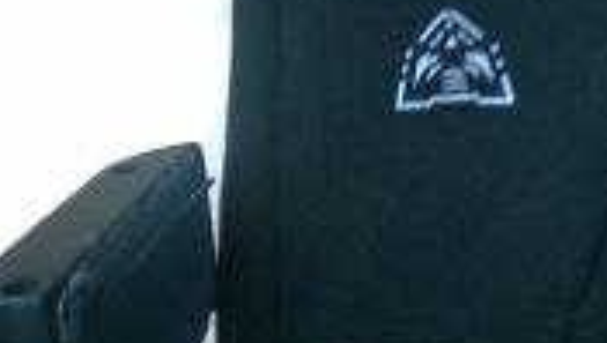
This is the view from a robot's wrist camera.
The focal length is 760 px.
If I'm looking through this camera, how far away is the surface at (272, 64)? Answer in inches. 4.6 inches
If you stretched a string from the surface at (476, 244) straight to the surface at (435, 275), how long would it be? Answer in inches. 0.3 inches
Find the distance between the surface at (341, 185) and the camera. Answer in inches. 4.2 inches
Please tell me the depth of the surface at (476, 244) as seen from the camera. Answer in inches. 4.0 inches
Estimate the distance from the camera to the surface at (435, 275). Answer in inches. 3.9 inches
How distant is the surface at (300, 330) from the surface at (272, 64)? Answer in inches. 1.6 inches
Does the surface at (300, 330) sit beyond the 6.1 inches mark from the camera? no
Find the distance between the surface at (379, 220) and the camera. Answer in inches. 4.1 inches
